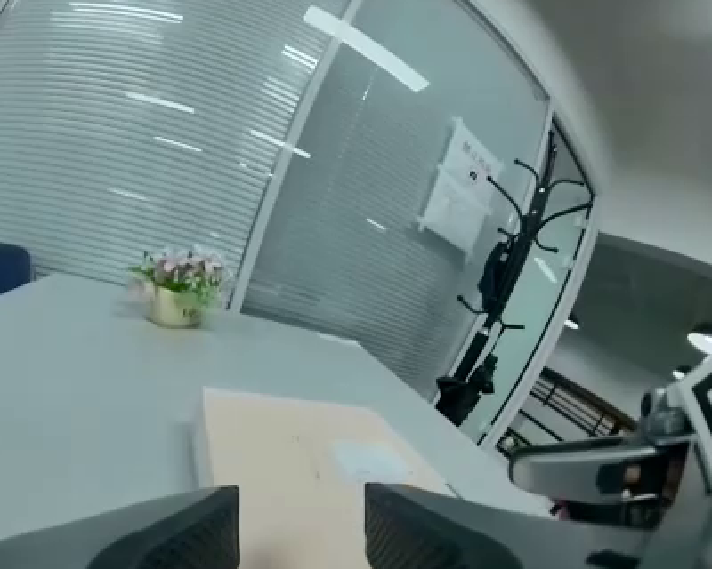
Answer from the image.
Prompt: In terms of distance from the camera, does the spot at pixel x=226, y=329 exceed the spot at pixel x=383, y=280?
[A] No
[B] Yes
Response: A

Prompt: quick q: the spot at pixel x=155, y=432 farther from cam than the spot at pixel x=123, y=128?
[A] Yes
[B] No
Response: B

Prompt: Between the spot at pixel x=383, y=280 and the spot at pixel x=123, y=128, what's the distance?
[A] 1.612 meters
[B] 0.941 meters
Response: B

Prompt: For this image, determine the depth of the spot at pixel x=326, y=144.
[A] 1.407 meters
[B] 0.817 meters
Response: B

